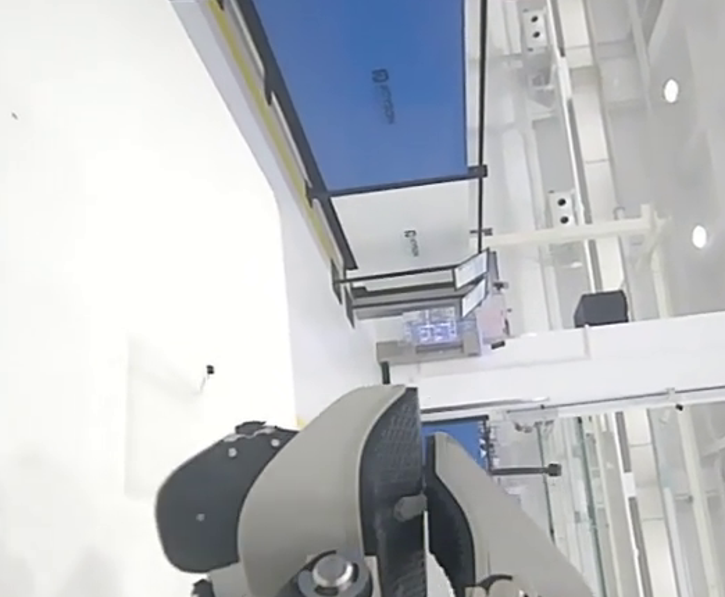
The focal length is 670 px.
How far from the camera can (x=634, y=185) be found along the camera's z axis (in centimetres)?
535.7

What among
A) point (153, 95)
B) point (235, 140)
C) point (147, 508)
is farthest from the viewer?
point (235, 140)

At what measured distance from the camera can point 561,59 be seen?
5573 millimetres

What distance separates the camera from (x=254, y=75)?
117.94 inches

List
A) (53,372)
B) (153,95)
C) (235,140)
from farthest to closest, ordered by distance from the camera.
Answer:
(235,140)
(153,95)
(53,372)

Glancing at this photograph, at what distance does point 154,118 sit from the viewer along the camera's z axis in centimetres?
46.7

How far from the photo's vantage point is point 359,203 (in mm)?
3794

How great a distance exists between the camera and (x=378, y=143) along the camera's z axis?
130.91 inches

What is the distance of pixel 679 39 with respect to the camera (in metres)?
5.048

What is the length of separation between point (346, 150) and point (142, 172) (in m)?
3.014

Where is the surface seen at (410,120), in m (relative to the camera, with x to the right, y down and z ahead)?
(0.241, -0.814, 3.200)

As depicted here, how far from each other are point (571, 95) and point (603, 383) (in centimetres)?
330.7

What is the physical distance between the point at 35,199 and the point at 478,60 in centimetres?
280.7

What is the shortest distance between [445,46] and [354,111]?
519 millimetres

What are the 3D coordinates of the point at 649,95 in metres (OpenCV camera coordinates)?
(2.321, -1.600, 5.300)

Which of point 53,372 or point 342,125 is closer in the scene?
point 53,372

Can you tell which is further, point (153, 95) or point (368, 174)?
point (368, 174)

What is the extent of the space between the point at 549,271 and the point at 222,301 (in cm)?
477.7

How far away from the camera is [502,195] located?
17.008ft

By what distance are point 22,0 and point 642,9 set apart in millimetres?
6163

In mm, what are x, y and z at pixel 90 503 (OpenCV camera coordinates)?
(-131, 99, 301)

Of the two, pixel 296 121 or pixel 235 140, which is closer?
pixel 235 140

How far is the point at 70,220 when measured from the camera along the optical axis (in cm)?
34.2
